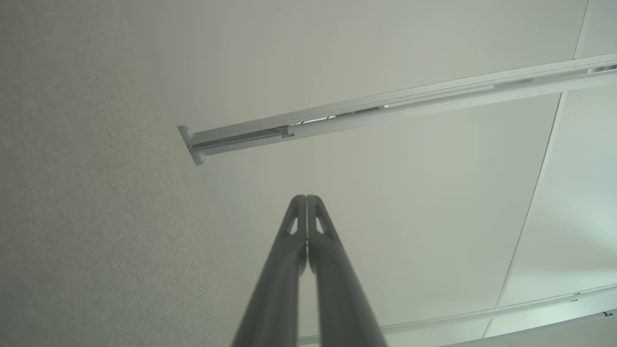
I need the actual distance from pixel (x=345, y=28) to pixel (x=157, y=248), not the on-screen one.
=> roughly 552 millimeters
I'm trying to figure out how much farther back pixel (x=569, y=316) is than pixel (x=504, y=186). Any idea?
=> roughly 343 millimeters
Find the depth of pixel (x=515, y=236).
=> roughly 857 millimeters
